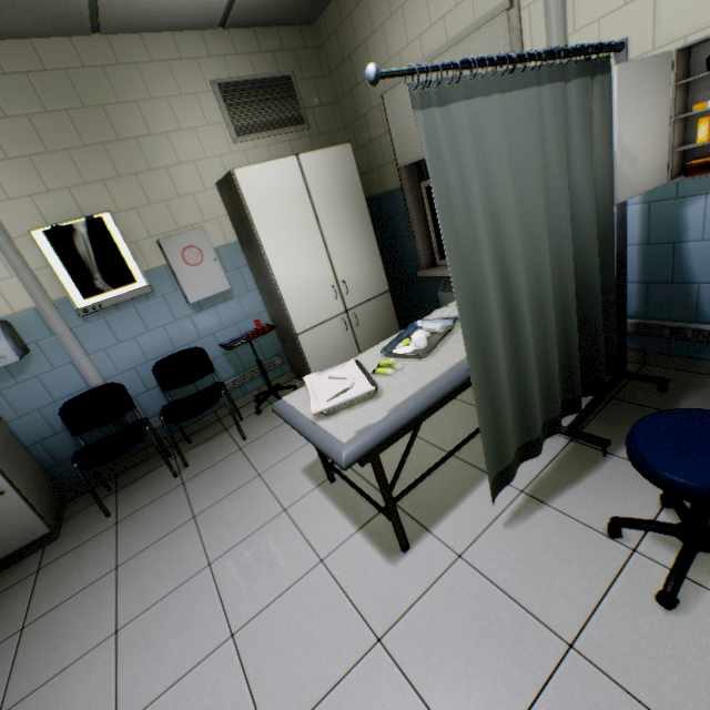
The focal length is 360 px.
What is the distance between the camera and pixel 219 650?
160 centimetres

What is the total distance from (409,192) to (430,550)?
3.16 meters

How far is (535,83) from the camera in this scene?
1.36 m

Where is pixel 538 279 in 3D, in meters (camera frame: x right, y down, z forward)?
(0.82, -0.34, 1.59)

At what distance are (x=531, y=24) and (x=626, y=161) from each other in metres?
1.21

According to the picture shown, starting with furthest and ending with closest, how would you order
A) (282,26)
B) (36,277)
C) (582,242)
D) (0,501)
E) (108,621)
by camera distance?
(282,26) → (36,277) → (0,501) → (108,621) → (582,242)

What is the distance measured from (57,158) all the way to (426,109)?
3079 mm

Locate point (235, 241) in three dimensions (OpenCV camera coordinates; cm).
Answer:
(-118, -113, 353)

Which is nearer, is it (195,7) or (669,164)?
(669,164)

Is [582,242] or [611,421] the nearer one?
[582,242]

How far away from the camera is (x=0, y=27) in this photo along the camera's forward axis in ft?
7.68

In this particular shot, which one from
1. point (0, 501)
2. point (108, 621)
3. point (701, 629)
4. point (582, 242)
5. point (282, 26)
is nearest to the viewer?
point (701, 629)

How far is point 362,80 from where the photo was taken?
11.2 feet

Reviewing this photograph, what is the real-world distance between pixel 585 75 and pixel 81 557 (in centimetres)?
399

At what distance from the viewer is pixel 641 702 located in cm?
109

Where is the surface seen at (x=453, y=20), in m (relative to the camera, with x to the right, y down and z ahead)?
(0.70, -2.38, 2.53)

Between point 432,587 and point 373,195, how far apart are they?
374 centimetres

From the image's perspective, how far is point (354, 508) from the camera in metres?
2.12

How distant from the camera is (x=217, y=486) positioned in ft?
8.87

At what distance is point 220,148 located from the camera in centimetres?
331

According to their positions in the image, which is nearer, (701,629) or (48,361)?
(701,629)

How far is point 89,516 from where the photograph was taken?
9.33 feet

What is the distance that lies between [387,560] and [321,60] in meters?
4.53
